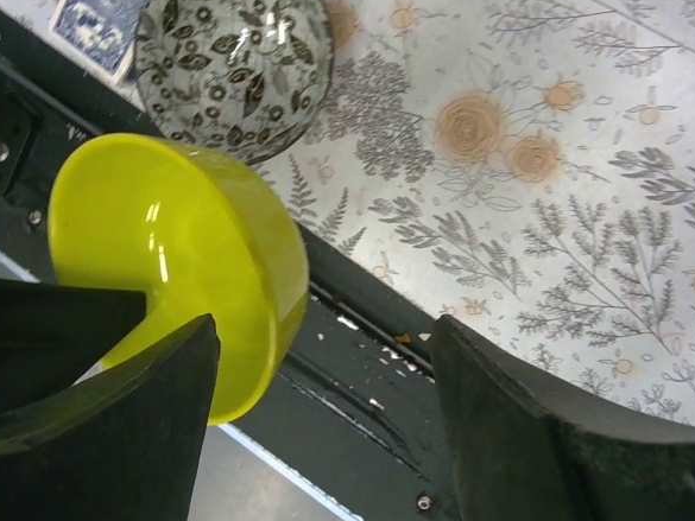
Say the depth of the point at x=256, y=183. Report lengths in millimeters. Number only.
175

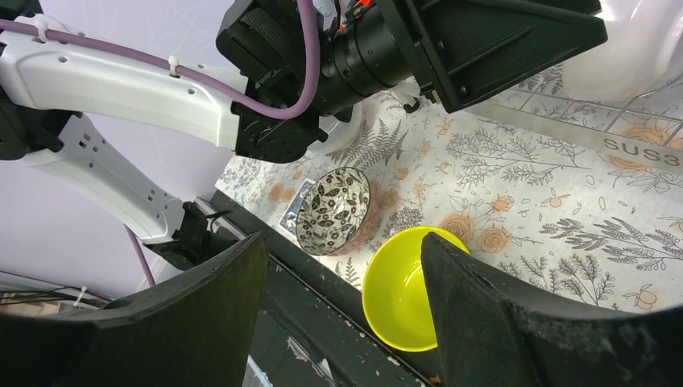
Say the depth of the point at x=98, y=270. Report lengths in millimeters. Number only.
755

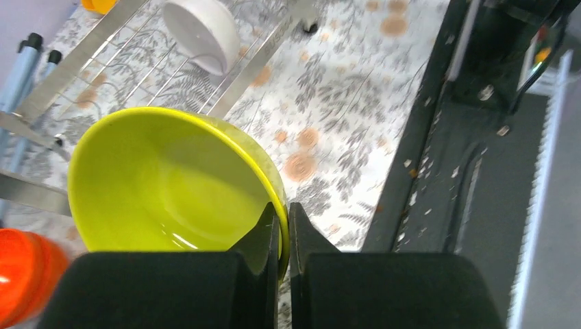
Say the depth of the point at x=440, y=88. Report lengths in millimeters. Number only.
401

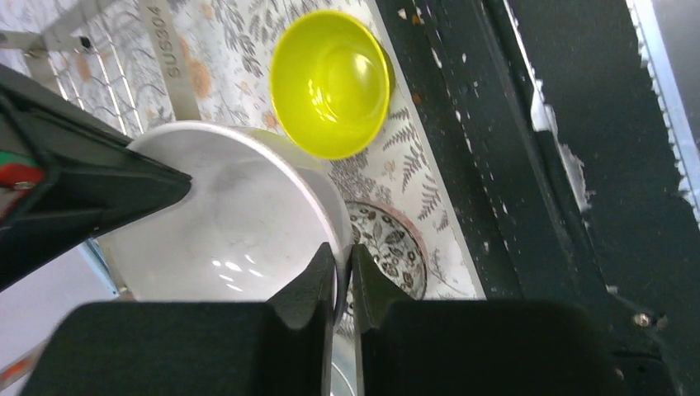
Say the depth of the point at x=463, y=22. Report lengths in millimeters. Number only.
260

